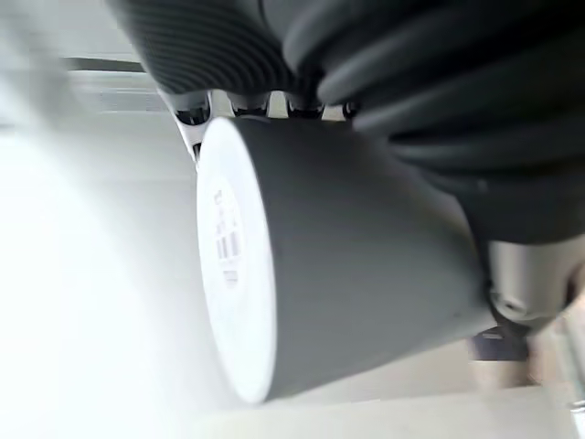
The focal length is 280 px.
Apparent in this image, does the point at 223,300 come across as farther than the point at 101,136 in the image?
No

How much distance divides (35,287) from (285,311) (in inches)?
57.91

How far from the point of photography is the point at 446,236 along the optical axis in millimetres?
79

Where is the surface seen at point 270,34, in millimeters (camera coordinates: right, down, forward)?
(-6, -43, 61)

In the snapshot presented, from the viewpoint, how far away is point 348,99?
0.063 meters

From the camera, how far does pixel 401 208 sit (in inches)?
3.00

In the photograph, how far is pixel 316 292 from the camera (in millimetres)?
70

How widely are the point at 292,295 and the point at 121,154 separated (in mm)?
1521

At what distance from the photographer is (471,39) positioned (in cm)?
4.1

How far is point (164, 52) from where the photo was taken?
0.219ft

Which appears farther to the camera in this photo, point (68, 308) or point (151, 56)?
point (68, 308)

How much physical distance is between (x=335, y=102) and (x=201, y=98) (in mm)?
61

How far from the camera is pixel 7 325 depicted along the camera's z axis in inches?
41.78

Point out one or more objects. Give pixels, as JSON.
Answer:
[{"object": "cup", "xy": [366, 266]}]

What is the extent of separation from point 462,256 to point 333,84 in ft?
0.188

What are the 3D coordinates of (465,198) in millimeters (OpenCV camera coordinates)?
(37, -8, 64)

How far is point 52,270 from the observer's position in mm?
1133

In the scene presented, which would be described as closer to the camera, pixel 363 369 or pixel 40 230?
pixel 363 369
